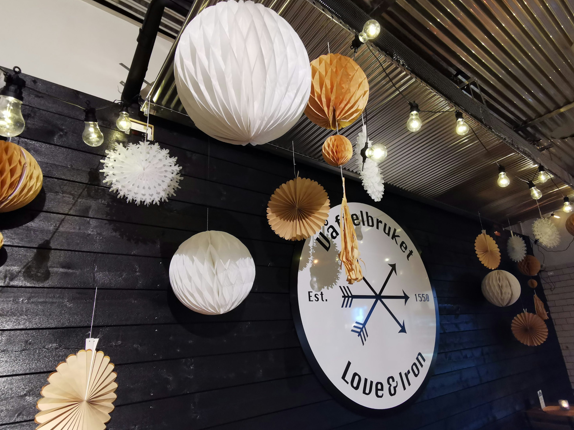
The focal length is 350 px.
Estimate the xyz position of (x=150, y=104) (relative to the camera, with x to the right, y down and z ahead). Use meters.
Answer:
(-0.77, -0.63, 2.11)

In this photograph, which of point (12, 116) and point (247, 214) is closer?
point (12, 116)

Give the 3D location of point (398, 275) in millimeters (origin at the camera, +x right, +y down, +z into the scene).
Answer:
(1037, 557, 3124)

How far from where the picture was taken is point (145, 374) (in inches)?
68.4

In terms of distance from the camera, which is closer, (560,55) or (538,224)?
(560,55)

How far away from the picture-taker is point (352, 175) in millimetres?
3071

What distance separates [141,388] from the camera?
5.60 ft

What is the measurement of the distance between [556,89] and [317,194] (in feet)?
9.62

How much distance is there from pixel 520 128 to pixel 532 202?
105 centimetres

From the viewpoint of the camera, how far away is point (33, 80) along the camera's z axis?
1.92m

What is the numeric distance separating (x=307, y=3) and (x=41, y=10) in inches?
65.7

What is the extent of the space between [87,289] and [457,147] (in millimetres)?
2900

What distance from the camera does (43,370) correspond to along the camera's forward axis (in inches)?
60.6

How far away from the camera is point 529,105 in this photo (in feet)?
11.3

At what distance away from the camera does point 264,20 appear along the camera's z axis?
1081 mm

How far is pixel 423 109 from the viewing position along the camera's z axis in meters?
2.47

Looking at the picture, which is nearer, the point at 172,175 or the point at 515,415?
the point at 172,175

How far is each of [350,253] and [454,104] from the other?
5.26 ft

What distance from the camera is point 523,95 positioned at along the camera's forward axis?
3.29 meters

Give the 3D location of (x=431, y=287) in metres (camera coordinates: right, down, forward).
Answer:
(1.47, 0.73, 3.39)

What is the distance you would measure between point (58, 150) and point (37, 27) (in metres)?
0.88

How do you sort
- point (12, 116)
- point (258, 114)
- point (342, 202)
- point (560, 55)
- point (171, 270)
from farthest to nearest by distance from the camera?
point (560, 55)
point (342, 202)
point (171, 270)
point (12, 116)
point (258, 114)

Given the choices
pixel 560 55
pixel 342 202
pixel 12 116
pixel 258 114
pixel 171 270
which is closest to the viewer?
pixel 258 114
